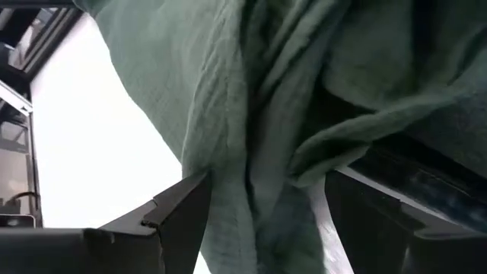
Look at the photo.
[INFO] EE-frame delta to the green cloth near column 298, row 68 (cm): right 1, up 5, forward 1
